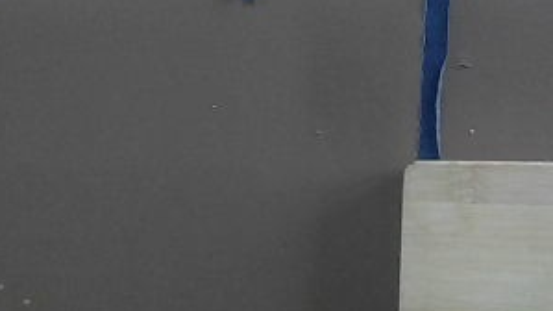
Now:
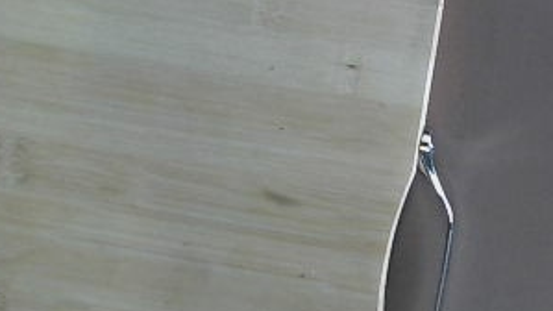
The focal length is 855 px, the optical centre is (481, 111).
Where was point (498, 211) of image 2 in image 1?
out of view
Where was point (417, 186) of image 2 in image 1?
out of view
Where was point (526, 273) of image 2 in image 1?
out of view
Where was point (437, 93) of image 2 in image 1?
out of view
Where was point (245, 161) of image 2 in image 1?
out of view
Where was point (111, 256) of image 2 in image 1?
out of view
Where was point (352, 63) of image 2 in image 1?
out of view
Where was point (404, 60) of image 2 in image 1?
out of view
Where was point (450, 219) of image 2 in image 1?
out of view
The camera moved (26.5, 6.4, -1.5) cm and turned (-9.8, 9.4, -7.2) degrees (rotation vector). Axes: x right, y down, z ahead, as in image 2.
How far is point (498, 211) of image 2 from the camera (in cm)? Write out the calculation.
Same point in image 1: out of view, so can't triangulate
Depth ~ 34.9 cm
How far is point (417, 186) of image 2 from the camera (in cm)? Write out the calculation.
Same point in image 1: out of view, so can't triangulate
Depth ~ 34.7 cm
